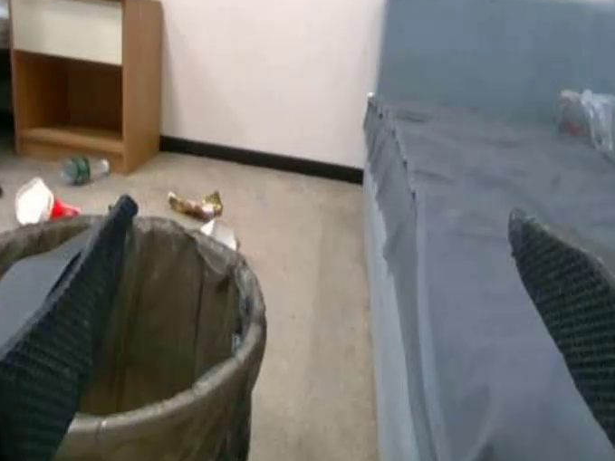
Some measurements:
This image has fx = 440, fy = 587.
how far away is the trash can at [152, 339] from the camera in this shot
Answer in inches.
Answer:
Relative to the camera, the trash can at [152, 339] sits at a depth of 17.6 inches.
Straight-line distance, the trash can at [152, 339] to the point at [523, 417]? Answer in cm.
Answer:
The 3D distance between the trash can at [152, 339] and the point at [523, 417] comes to 34.9 centimetres.
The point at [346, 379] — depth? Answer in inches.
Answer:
From the lens, the point at [346, 379] is about 29.3 inches away.
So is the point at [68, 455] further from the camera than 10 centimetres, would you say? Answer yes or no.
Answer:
Yes.
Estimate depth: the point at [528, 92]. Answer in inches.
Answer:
The camera sees the point at [528, 92] at a depth of 53.2 inches.
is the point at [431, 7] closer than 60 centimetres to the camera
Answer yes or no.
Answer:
No.
